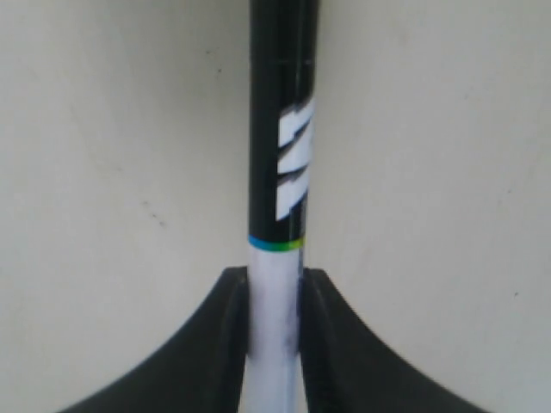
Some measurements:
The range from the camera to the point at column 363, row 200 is 16.3 cm.
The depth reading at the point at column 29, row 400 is 22.4 cm.
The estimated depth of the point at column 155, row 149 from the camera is 15.4 cm.
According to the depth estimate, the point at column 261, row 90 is 8.6 cm from the camera.
